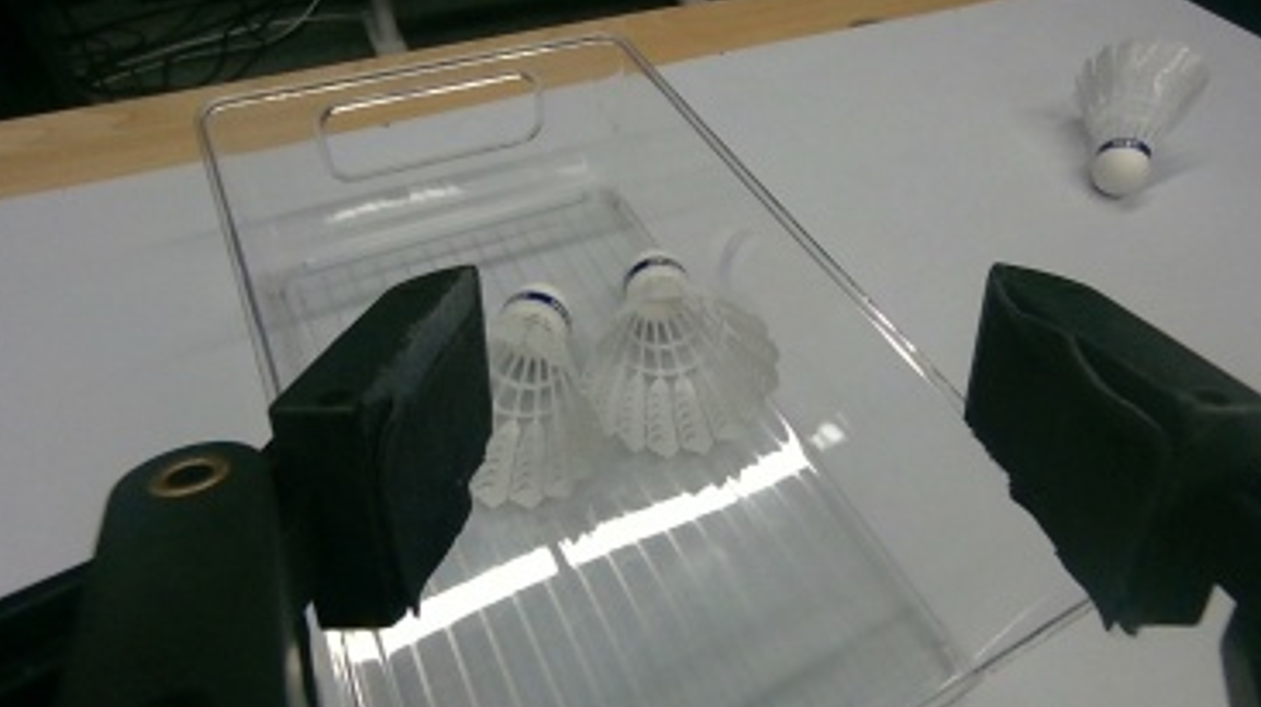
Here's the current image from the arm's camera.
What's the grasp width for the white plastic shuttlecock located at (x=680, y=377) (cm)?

6.0

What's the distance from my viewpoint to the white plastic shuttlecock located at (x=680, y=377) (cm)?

27.6

